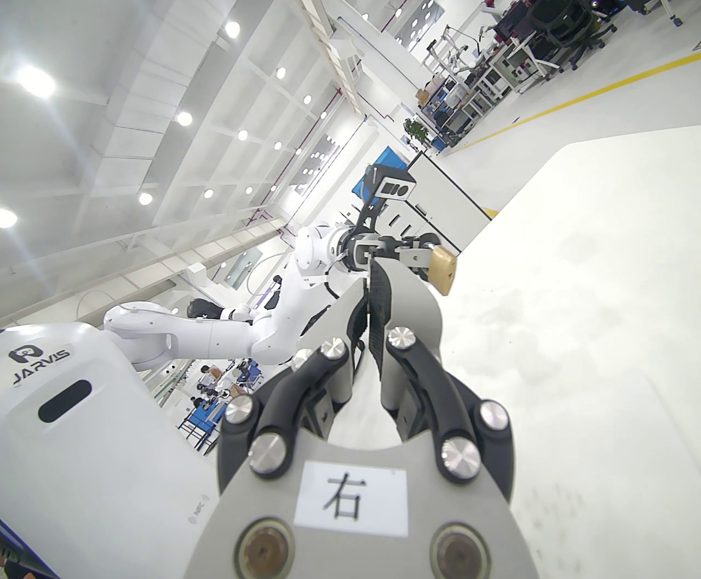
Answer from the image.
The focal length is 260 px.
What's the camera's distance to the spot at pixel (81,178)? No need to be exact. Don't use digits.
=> Two hundred sixty-nine centimetres
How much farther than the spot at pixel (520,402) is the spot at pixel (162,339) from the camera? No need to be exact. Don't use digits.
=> Twenty-six centimetres
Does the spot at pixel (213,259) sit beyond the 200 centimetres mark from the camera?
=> Yes
